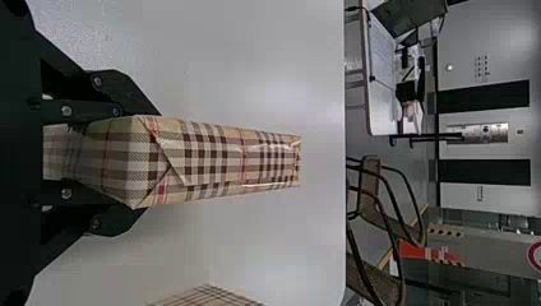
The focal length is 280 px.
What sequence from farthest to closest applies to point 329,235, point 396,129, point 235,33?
point 396,129 → point 329,235 → point 235,33

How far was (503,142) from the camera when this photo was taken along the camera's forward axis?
7.547m

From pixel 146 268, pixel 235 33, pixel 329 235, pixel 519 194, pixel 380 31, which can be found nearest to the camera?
pixel 146 268

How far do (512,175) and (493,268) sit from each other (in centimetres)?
283.6

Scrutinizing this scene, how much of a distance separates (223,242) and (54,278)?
0.129 m

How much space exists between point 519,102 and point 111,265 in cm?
989.7

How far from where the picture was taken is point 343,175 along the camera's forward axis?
495 millimetres

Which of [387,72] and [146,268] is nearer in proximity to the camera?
[146,268]

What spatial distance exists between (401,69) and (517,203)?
870.7 centimetres

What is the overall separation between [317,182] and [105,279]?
29.1 centimetres

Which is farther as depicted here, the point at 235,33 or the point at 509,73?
the point at 509,73

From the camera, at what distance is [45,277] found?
14.9 cm

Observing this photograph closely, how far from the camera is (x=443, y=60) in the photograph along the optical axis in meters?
8.289

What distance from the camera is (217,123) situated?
0.241 m

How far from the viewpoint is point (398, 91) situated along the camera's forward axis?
1.303 meters

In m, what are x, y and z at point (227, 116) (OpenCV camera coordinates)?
(-0.043, -0.032, 0.253)

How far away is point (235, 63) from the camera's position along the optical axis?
0.259 metres

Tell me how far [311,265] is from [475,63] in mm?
9778

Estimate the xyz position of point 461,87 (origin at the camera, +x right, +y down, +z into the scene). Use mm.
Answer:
(5479, -1898, 8079)

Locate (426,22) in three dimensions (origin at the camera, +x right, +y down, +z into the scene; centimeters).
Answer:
(65.7, -56.1, 118.9)

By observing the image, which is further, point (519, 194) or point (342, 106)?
point (519, 194)

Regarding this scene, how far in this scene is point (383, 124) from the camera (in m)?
1.143

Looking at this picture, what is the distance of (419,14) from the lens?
1.108m
